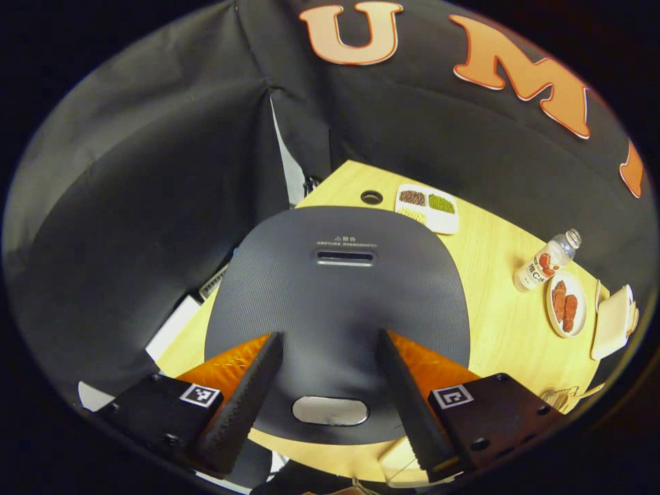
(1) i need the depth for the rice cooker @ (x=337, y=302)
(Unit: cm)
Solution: 15.6 cm.
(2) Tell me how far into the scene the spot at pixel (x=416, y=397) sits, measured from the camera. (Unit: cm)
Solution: 6.4 cm.
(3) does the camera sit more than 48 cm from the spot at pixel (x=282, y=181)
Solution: Yes.
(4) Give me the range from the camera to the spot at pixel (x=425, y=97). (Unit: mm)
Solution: 361 mm.
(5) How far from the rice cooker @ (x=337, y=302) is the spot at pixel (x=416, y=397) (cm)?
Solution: 9.9 cm.
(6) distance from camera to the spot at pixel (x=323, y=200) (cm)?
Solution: 50.7 cm.
